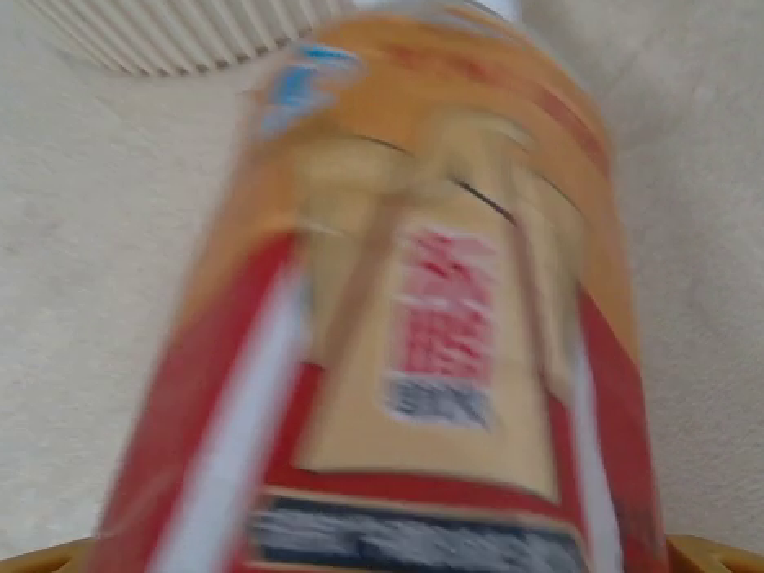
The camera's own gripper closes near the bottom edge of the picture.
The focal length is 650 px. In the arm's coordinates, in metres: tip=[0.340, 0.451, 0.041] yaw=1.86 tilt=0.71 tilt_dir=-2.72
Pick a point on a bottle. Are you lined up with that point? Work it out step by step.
Bottle: at (425, 356)
Going straight down, the gripper lands at: (392, 565)
Error right in the picture ≈ 0.008 m
Error up in the picture ≈ 0.024 m
Picture right, in the arm's axes = (cos(yaw), sin(yaw)) = (cos(1.86), sin(1.86)) = (-0.285, 0.958)
Picture up, in the arm's axes = (-sin(yaw), cos(yaw)) = (-0.958, -0.285)
Move = error right × picture right + error up × picture up = 0.008 × (-0.285, 0.958) + 0.024 × (-0.958, -0.285) = (-0.025, 0.001) m
New position = tip + move = (0.340, 0.451) + (-0.025, 0.001) = (0.315, 0.452) m
Distance to move = √((-0.025)² + 0.001²) = 0.025 m
Lined up (within 0.02 m)? 0.025 ≥ 0.02, so no
